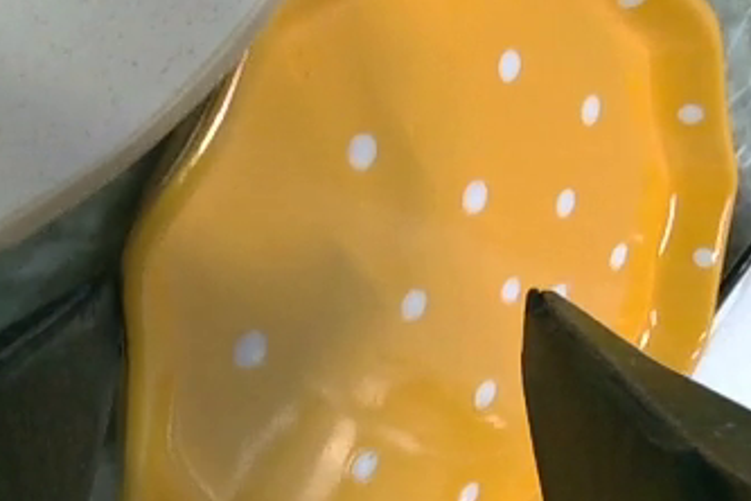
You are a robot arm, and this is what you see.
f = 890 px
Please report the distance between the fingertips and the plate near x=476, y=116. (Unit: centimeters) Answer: roughly 8cm
